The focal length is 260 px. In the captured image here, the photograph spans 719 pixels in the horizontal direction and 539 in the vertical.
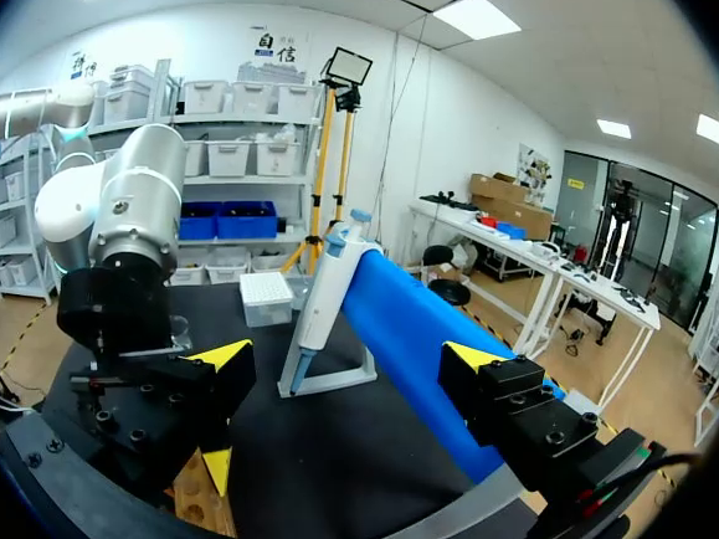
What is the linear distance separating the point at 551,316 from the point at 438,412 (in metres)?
2.92

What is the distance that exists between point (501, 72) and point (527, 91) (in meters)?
0.65

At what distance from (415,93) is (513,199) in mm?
1923

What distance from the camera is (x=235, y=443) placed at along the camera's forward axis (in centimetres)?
26.8

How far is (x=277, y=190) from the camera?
84.73 inches

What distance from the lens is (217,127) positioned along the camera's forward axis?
1634 mm

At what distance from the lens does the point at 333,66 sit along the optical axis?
1.21 m

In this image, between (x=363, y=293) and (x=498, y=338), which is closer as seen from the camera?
(x=363, y=293)

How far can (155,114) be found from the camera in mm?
1062

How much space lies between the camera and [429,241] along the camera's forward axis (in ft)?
8.58

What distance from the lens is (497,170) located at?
3.17 m

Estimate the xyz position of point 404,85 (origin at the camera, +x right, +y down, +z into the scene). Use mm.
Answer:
(479, -1871, 2172)

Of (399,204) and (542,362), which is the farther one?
(399,204)

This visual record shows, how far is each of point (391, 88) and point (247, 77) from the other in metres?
1.39

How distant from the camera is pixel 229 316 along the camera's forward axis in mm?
530

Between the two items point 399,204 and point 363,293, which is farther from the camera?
point 399,204

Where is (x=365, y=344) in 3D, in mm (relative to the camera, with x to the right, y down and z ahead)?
(5, 62, 211)

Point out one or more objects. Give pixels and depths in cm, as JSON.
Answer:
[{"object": "pipette", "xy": [322, 288], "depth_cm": 23.2}]
